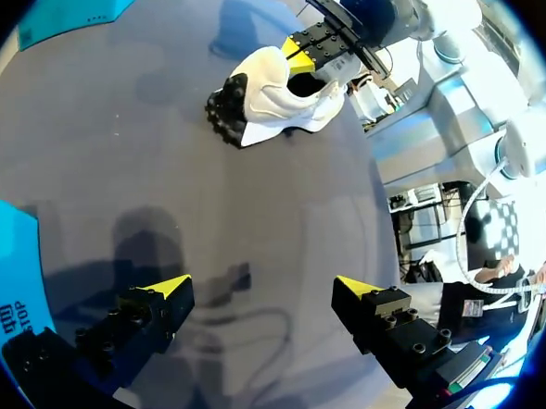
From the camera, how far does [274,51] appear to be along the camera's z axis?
0.150m

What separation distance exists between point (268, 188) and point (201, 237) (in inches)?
4.14

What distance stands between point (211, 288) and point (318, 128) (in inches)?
11.96

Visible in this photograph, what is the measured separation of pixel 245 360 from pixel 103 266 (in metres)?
0.184

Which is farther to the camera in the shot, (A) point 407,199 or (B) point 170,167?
(A) point 407,199

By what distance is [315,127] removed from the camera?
321mm

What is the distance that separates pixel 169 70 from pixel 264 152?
0.196 m

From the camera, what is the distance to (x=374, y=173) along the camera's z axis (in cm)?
43.5

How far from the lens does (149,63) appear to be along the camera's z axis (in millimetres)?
192

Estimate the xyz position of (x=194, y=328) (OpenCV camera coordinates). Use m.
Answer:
(-0.078, 0.126, 0.158)

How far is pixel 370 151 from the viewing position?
1.507ft

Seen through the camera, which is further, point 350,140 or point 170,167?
point 350,140

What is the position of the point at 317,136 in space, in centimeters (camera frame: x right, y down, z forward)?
(8.3, -12.5, 33.9)

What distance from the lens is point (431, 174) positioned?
0.584 m

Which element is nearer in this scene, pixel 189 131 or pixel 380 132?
pixel 189 131

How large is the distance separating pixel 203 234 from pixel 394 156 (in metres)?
0.764

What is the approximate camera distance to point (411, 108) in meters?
0.596

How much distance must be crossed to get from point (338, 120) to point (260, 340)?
449 millimetres

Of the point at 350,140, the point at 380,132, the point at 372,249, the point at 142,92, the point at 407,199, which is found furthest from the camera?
the point at 407,199

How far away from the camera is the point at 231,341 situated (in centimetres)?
17.3

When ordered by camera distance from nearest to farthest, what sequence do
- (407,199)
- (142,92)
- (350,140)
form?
(142,92), (350,140), (407,199)

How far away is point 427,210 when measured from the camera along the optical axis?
198.6 cm

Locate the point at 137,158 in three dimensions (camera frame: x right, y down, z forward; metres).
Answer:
(-0.143, -0.049, 0.168)
